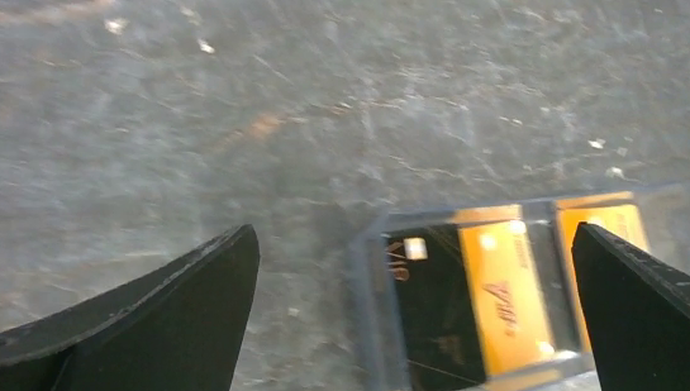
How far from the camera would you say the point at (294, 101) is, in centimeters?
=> 32.8 centimeters
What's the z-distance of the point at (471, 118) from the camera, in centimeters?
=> 35.4 centimeters
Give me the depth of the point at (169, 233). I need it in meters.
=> 0.294 meters
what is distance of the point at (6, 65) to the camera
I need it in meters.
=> 0.298 meters
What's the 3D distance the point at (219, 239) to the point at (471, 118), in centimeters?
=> 25.2 centimeters
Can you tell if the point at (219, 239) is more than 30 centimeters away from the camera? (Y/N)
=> N
